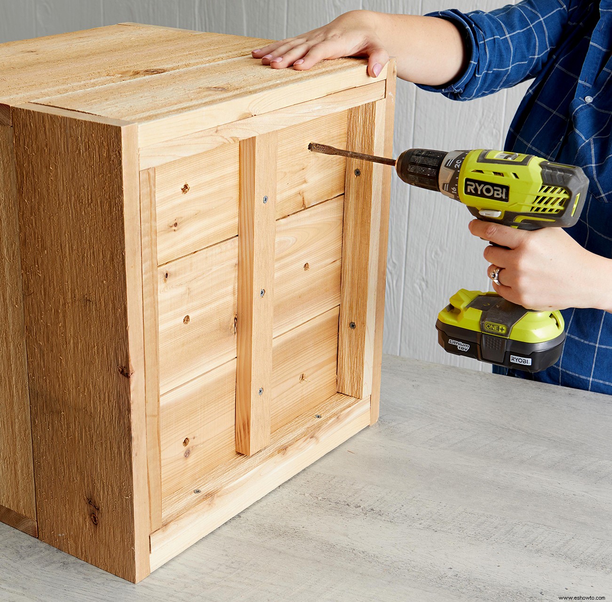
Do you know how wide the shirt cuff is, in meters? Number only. 0.10
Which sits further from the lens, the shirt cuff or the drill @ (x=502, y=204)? shirt cuff
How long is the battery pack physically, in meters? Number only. 0.13
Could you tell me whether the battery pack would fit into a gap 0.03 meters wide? no
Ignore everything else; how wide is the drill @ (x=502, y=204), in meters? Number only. 0.22
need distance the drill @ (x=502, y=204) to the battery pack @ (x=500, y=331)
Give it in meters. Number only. 0.16
